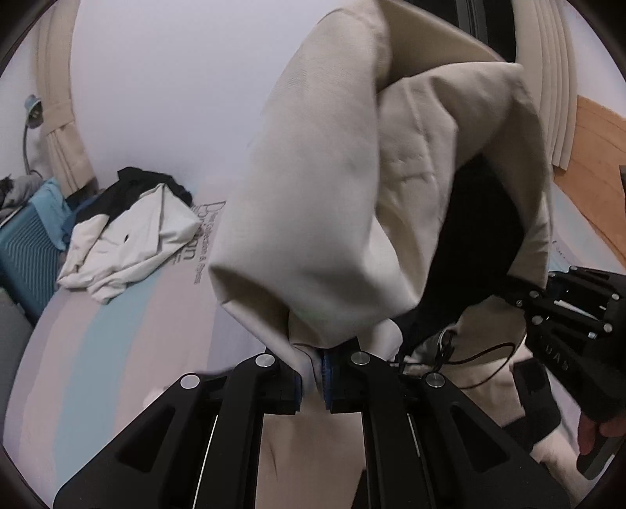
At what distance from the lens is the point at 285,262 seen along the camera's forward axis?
66mm

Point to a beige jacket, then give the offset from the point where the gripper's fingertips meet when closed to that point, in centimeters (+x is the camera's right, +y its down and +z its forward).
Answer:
[337,219], offset (0.7, -4.5, -6.8)

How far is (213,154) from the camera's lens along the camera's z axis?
2.001 ft

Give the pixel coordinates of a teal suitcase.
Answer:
(27, 251)

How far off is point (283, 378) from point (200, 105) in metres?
0.699

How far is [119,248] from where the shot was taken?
0.400m

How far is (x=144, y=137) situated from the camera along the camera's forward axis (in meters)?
0.530

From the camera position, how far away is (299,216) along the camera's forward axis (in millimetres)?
63

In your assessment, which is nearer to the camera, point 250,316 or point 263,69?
point 250,316

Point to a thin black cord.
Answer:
[482, 353]

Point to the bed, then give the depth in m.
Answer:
(117,337), 0.295 m

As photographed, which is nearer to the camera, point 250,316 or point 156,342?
point 250,316

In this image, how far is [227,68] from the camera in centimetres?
46.2

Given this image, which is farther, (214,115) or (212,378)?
(214,115)

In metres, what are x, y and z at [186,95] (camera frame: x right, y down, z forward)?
(-0.345, -0.447, 0.485)

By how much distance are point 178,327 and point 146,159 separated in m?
0.573

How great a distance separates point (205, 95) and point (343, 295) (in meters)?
0.690

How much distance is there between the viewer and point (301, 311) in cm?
7.6

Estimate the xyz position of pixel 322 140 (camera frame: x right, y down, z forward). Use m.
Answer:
(0.003, -0.032, 0.061)

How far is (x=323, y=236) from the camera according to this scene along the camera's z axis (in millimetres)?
64

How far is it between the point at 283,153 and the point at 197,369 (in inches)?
12.11
